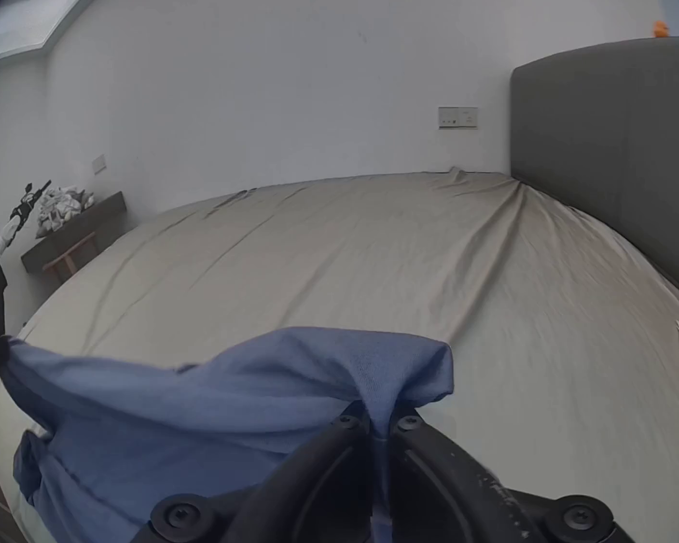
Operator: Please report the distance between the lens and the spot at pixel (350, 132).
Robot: 1.119m
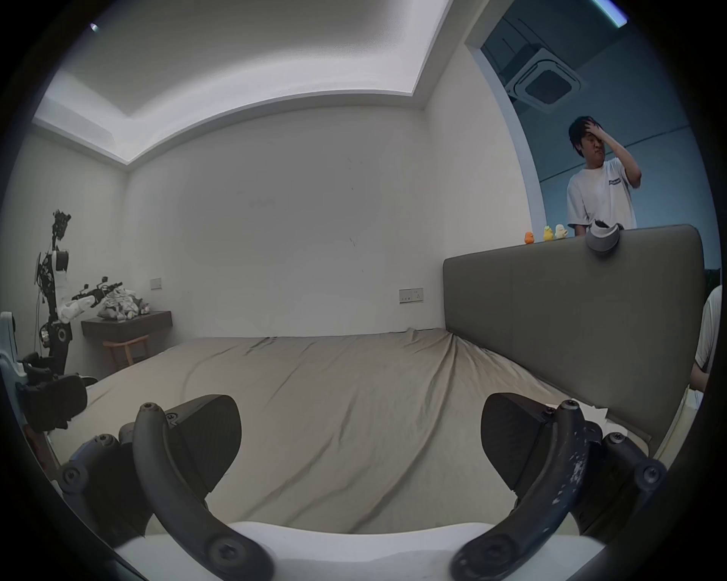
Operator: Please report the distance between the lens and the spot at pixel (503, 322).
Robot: 0.814m
